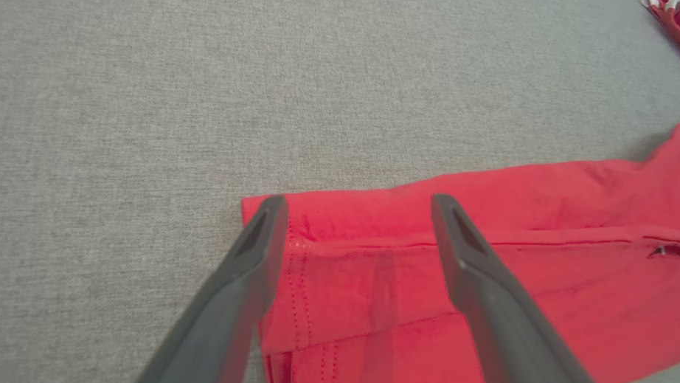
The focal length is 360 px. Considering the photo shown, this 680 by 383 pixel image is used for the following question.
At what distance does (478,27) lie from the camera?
260mm

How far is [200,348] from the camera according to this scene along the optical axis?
65 millimetres

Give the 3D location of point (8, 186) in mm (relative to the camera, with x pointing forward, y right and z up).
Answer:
(149, -132, 2)

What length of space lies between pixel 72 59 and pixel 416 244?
0.604ft

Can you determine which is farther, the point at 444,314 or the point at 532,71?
the point at 532,71

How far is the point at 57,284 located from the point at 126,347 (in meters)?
0.04

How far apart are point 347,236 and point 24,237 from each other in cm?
12.4

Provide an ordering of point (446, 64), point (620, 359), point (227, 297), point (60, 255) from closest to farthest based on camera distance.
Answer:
point (227, 297) → point (60, 255) → point (620, 359) → point (446, 64)

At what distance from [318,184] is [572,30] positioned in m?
0.28

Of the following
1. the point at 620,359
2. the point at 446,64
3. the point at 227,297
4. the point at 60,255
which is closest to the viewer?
the point at 227,297

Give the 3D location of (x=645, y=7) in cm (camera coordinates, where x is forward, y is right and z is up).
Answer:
(38.6, 36.7, 22.1)

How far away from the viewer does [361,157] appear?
190 millimetres

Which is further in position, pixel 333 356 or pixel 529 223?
pixel 529 223

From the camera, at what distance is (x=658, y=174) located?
0.679 feet

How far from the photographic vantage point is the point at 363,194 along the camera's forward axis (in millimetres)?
166

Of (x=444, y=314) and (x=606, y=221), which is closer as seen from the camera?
(x=444, y=314)

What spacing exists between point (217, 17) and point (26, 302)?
0.16m

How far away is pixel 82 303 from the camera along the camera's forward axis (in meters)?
0.14

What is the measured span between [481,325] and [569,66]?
0.28 meters

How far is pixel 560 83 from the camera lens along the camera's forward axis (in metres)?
0.26

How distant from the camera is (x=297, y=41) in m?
0.21

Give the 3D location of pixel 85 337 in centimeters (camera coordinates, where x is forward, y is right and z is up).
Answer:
(13.7, -9.2, -5.3)

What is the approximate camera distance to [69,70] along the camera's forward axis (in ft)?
0.57
